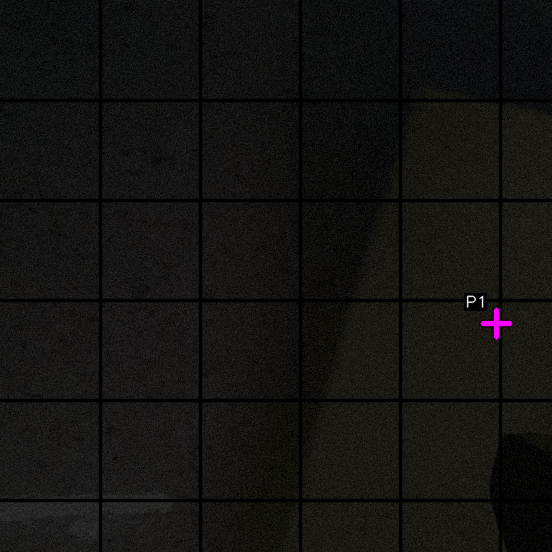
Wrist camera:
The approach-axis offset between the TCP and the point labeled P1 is 4.9 centimeters.
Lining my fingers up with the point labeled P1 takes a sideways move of 6.7 centimeters right.
